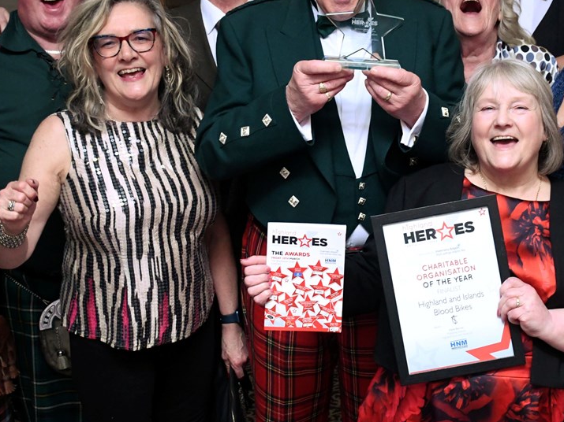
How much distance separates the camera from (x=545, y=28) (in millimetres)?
3189

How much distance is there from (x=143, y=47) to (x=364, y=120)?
0.52 m

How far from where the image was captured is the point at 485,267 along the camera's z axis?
1.93 m

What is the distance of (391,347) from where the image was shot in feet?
6.63

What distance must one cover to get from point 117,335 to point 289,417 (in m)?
0.48

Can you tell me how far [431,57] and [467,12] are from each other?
41 cm

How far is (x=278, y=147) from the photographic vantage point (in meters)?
2.09

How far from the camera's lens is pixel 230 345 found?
248 cm

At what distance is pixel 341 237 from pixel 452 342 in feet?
1.02

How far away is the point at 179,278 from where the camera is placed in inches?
90.4

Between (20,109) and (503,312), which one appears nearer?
(503,312)

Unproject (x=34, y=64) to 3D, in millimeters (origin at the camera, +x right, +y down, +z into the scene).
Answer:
(-680, -403, 2742)

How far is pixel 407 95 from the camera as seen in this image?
200cm

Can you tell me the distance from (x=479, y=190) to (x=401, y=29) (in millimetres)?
460

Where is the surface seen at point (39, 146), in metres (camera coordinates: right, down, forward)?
(-0.54, -0.14, 2.21)

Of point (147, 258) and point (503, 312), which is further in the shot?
point (147, 258)

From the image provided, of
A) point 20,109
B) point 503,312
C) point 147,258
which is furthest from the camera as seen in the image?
point 20,109

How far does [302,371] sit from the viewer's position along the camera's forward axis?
2.35m

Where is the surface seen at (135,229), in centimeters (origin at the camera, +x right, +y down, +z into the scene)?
(-33, 4, 222)

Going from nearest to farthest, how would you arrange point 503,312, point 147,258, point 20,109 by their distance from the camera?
point 503,312, point 147,258, point 20,109

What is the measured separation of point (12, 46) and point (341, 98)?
3.47 ft

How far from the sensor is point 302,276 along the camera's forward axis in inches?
79.0
